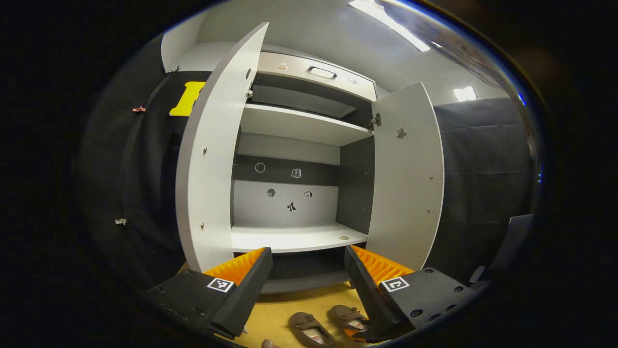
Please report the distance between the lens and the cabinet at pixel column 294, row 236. The camera is 49.8 centimetres from the cabinet at pixel column 294, row 236.
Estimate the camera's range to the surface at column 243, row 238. Somewhere near 42.0 centimetres.
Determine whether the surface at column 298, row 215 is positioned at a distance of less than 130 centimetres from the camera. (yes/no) Yes
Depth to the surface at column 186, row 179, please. Somewhere near 11.1 centimetres.
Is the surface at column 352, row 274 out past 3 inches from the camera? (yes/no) Yes
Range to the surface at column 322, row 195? 74.3 centimetres or so.
